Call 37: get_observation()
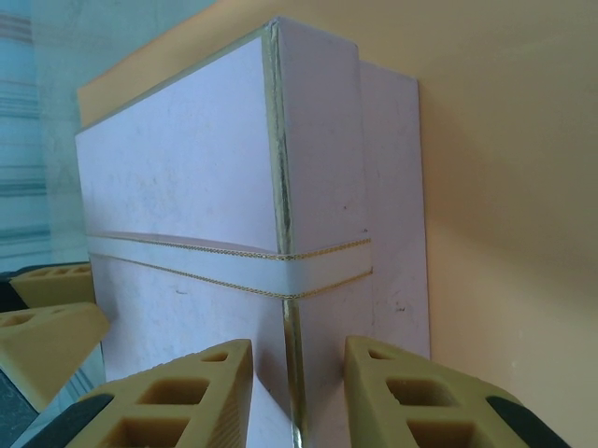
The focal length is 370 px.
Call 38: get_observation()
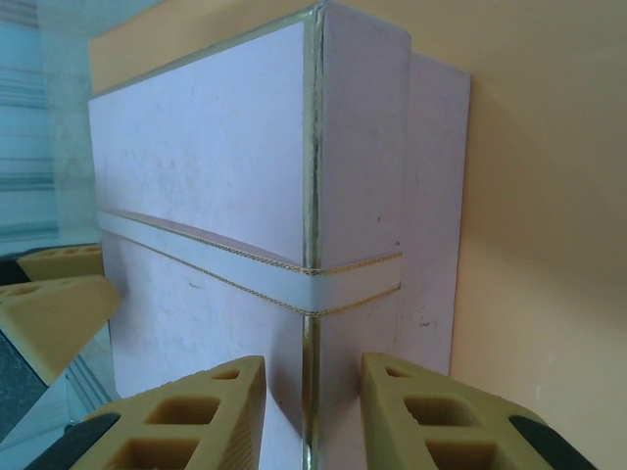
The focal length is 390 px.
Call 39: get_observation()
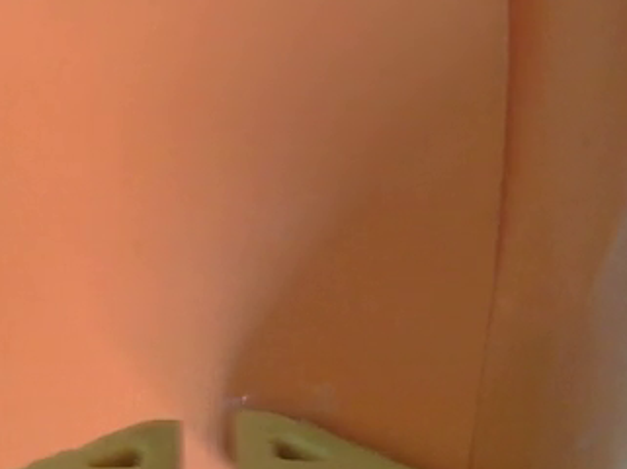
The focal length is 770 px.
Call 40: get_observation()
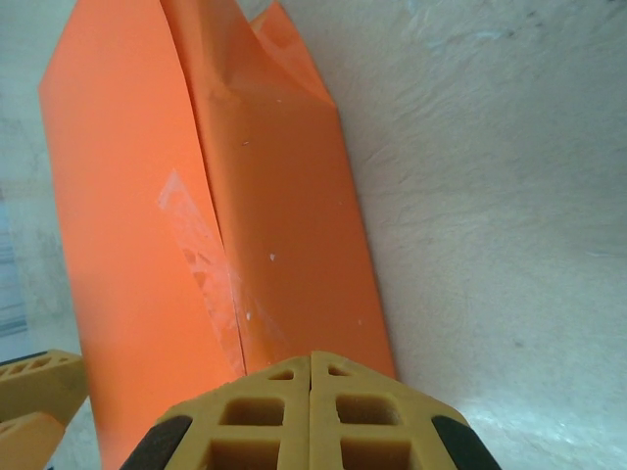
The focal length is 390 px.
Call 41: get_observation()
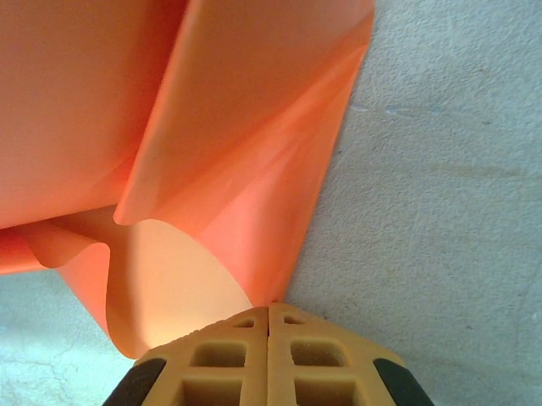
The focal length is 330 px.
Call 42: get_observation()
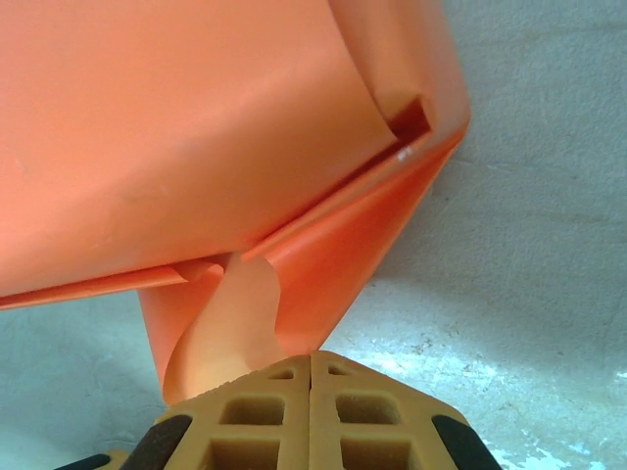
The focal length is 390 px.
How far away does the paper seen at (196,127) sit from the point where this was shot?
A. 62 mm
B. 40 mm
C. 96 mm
A. 62 mm
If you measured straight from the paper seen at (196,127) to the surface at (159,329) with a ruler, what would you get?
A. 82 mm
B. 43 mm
A. 82 mm
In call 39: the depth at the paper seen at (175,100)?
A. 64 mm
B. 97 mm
B. 97 mm
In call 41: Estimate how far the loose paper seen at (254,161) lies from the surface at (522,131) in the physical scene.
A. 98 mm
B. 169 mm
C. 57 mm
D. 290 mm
C. 57 mm
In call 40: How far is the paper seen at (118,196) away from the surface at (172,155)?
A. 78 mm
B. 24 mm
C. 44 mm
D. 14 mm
C. 44 mm
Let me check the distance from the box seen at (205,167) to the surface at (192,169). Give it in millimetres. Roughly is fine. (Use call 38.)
8 mm
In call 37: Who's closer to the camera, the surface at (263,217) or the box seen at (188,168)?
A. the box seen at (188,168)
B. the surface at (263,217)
B. the surface at (263,217)
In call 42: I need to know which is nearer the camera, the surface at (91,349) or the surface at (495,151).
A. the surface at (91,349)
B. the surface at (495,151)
B. the surface at (495,151)
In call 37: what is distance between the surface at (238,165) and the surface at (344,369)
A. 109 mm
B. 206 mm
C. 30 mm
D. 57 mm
D. 57 mm
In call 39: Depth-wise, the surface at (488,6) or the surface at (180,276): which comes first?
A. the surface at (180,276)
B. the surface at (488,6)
B. the surface at (488,6)
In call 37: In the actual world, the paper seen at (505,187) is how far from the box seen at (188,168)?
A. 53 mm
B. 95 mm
B. 95 mm
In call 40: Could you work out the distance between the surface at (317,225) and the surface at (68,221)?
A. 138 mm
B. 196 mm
A. 138 mm
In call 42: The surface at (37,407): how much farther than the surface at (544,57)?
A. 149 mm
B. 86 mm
A. 149 mm
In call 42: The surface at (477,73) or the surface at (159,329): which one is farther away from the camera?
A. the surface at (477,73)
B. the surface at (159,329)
B. the surface at (159,329)
